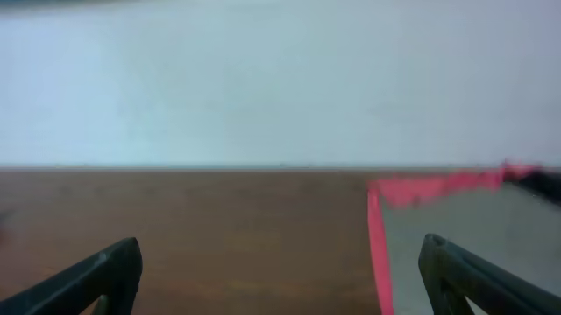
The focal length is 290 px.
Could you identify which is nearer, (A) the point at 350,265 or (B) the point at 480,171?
(A) the point at 350,265

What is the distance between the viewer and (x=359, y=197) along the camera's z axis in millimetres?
515

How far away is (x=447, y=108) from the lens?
0.548 meters

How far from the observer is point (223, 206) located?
512 millimetres

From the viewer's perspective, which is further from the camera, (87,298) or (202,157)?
(202,157)

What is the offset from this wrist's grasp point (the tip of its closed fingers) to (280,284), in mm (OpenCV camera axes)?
(4, 123, 252)

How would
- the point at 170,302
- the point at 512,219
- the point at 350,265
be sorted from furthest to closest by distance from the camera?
1. the point at 512,219
2. the point at 350,265
3. the point at 170,302

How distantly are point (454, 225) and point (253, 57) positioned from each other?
0.447 m

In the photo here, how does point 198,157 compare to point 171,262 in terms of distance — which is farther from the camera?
point 198,157

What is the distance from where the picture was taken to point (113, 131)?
0.654 meters

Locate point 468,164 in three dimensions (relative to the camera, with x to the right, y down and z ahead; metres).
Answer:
(0.395, 0.016, 0.584)

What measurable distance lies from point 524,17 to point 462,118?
0.186m

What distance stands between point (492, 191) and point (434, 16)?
0.319m

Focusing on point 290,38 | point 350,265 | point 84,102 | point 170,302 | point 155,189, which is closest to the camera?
point 170,302

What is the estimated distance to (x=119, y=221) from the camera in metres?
0.485

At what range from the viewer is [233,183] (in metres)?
0.591

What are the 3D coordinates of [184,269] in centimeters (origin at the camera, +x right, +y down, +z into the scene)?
(-12.4, 15.1, 37.6)

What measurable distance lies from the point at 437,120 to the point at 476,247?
273 millimetres

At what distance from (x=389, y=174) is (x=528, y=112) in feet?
0.909

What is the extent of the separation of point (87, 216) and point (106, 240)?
10.1 centimetres

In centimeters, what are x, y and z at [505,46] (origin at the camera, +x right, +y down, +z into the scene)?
(40.2, -19.4, 49.7)

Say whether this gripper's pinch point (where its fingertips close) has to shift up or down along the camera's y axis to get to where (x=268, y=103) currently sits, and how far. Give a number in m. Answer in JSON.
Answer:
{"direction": "up", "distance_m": 0.143}

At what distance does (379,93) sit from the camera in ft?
1.809

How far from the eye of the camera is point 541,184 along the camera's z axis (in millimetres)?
467

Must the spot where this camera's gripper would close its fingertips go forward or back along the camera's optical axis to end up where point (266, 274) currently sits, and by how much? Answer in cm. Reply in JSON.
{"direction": "forward", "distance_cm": 26.8}

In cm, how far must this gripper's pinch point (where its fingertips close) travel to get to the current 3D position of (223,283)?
29.4

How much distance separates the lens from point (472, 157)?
57.9 centimetres
